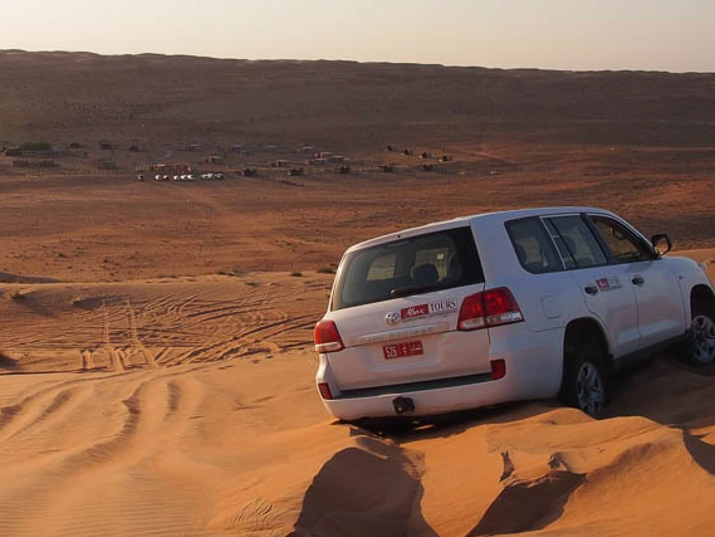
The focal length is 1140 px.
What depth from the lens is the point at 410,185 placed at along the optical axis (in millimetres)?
46678

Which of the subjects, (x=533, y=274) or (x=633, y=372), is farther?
(x=633, y=372)

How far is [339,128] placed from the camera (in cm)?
7083

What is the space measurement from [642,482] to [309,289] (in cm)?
1604

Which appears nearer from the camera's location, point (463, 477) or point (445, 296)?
point (463, 477)

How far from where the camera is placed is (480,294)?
294 inches

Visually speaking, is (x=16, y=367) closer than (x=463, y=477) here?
No

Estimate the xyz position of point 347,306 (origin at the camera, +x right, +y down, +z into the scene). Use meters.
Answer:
(-0.07, 0.27, 8.09)

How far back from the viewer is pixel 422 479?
6427 mm

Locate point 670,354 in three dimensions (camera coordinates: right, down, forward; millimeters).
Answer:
(2689, 738, 10145)

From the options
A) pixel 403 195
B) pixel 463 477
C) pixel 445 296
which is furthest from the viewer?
pixel 403 195

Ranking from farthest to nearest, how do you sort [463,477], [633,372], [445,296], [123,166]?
[123,166], [633,372], [445,296], [463,477]

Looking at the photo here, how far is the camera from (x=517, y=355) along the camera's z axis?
742 centimetres

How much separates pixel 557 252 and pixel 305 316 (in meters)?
11.3

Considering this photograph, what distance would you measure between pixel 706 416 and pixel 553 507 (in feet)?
8.77

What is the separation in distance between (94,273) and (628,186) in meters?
23.8

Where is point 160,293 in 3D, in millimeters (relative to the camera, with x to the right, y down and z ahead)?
(-3702, 472, 21292)

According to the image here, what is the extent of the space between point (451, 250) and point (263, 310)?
1232cm

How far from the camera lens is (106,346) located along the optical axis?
17508mm

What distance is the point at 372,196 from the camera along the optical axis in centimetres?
4347

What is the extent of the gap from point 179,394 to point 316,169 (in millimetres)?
39388

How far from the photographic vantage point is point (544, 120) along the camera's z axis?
7464 centimetres

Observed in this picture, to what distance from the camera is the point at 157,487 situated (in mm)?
6961
